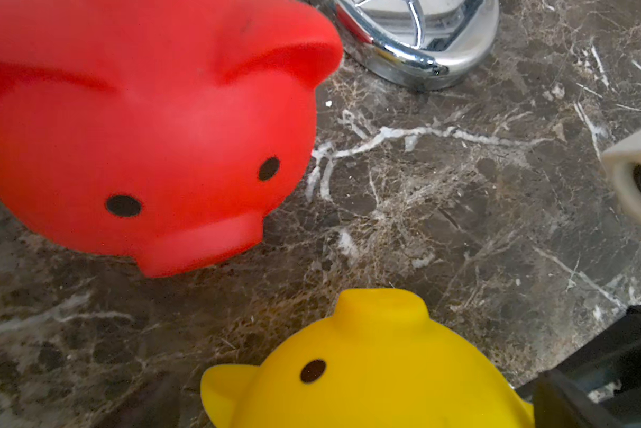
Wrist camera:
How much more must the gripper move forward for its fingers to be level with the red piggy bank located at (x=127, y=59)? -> About 1.6 centimeters, forward only.
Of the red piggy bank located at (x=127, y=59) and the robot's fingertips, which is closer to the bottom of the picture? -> The robot's fingertips are nearer the bottom of the picture than the red piggy bank located at (x=127, y=59).
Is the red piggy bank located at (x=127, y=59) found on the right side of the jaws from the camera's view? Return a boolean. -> False
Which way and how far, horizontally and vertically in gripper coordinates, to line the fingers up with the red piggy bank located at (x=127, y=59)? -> The gripper should go 4.8 centimeters left and 7.7 centimeters up.
